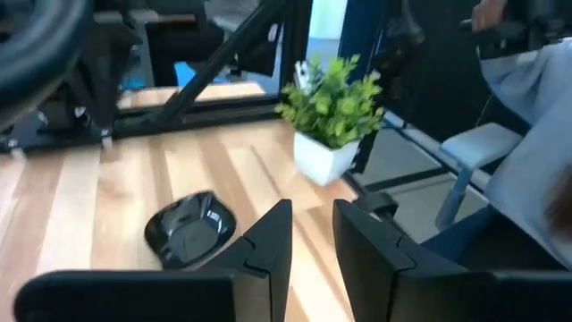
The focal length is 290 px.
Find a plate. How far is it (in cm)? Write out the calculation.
Location: (189, 228)
Opposite edges: (153, 250), (228, 209)
Span in the image = √((228 - 153)² + (250 - 209)²) = 85 px
True span ≈ 8.3 cm
Depth = focal length × true span / span in the image = 290 × 8.3 / 85 = 28.3 cm
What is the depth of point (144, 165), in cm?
40.7
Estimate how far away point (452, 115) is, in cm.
204.7
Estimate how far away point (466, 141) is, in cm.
69.6
